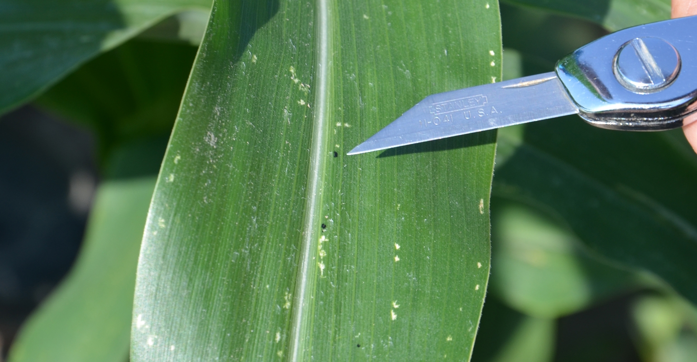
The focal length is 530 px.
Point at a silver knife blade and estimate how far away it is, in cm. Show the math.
Position in the image: (475, 111)
Opposite edges: (347, 153), (565, 91)
Apparent size = sqrt((565 - 347)^2 + (153 - 91)^2) = 227 px
Physical size ≈ 5.1 cm
Depth = focal length * physical size / apparent size = 530 * 5.1 / 227 = 11.9 cm
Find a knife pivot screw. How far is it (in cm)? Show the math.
Position in the image: (646, 65)
Opposite edges: (614, 69), (680, 60)
Apparent size = sqrt((680 - 614)^2 + (69 - 60)^2) = 67 px
Physical size ≈ 1.5 cm
Depth = focal length * physical size / apparent size = 530 * 1.5 / 67 = 11.9 cm
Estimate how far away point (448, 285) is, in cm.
12.0
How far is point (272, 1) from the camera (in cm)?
12.9
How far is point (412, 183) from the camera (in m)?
0.12
